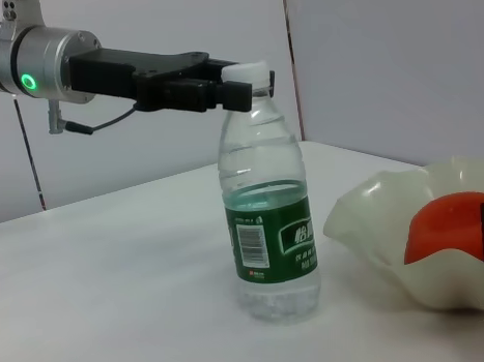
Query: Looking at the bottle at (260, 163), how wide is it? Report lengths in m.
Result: Roughly 0.058 meters
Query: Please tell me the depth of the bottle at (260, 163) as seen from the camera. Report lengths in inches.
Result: Roughly 16.6 inches
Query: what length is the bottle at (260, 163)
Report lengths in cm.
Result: Roughly 18.2 centimeters
